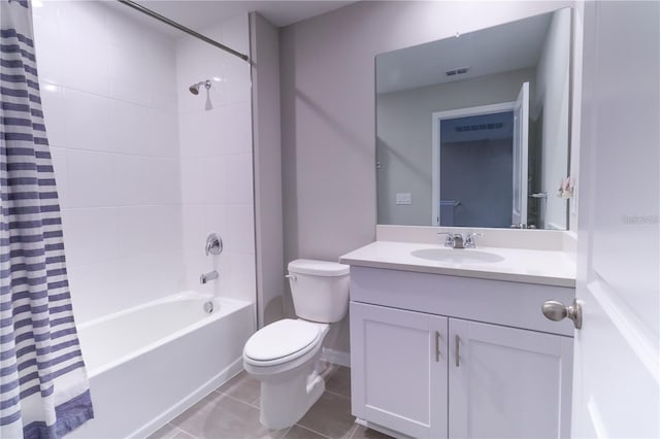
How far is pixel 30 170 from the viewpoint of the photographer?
933mm

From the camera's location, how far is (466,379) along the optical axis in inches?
48.6

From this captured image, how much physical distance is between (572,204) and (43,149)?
2.01 m

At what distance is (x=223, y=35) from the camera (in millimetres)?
2199

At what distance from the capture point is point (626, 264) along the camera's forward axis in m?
0.45

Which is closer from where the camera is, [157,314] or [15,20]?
[15,20]

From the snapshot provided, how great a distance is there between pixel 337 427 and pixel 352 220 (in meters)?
1.15

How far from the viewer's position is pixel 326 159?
6.95ft

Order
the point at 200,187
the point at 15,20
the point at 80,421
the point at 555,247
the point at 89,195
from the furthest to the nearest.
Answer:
1. the point at 200,187
2. the point at 89,195
3. the point at 555,247
4. the point at 80,421
5. the point at 15,20

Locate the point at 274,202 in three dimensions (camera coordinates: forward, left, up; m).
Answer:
(2.22, 0.39, 0.12)

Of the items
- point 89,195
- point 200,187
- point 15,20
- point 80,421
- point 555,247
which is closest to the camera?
point 15,20

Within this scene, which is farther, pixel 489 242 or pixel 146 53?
pixel 146 53

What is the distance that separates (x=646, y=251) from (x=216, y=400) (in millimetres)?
2044

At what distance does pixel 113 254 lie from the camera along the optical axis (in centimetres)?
205

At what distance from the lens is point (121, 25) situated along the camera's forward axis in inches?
82.0

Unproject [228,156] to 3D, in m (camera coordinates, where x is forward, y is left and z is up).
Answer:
(2.24, 0.72, 0.45)

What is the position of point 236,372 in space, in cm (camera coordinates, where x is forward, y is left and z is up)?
(210, 62, -102)

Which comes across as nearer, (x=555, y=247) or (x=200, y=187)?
(x=555, y=247)

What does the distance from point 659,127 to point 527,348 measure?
0.99 meters

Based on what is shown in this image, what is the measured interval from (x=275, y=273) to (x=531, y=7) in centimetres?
209

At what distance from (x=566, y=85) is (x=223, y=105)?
2011 millimetres

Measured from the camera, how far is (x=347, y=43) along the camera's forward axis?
6.56ft

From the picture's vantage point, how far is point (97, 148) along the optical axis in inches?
77.1
